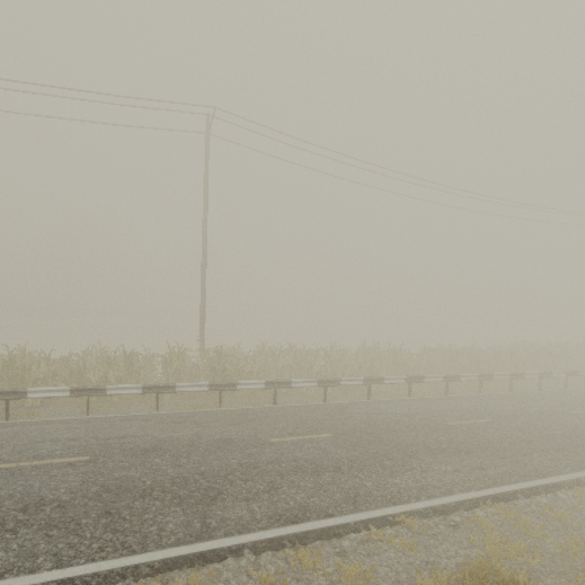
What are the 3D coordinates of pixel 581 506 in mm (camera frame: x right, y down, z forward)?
(5618, 4211, 7964)

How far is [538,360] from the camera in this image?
2421cm

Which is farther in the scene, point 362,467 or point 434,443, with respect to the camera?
point 434,443

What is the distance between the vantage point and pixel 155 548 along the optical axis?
546 cm

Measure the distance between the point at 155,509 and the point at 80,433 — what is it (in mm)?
4438

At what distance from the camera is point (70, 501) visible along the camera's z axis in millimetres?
6438

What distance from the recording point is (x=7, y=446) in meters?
8.56

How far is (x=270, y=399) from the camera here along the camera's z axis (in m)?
15.5

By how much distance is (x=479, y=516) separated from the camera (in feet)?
24.2

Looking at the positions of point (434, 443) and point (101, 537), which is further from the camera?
point (434, 443)

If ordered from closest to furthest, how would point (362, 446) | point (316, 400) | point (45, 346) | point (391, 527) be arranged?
point (391, 527), point (362, 446), point (316, 400), point (45, 346)

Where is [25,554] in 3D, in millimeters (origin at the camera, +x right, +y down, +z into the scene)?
(-3572, 3509, 5096)

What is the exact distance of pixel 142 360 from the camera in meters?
18.3

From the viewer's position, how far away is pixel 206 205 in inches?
796

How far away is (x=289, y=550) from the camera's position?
232 inches

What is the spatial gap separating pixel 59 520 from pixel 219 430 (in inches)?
194

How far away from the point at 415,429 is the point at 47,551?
945 centimetres

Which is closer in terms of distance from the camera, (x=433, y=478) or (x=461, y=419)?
(x=433, y=478)

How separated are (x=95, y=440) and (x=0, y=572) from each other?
468 cm

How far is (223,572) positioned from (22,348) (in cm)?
1464

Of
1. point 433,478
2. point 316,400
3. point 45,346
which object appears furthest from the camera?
point 45,346
